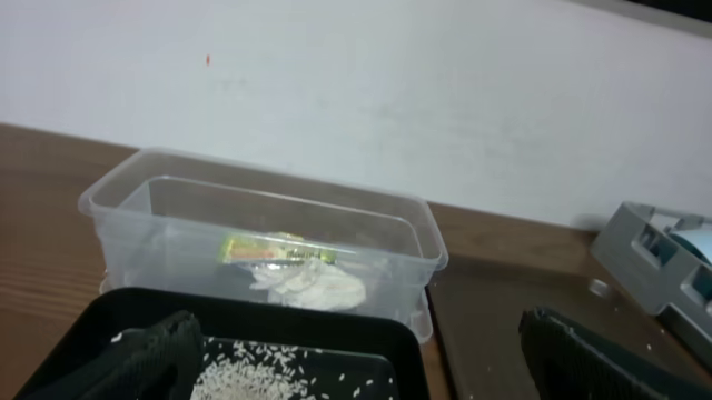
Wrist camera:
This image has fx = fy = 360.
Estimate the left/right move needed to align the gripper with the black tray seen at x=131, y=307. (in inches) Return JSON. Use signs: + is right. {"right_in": -8}
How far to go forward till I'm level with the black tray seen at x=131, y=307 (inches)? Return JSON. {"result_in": 6}
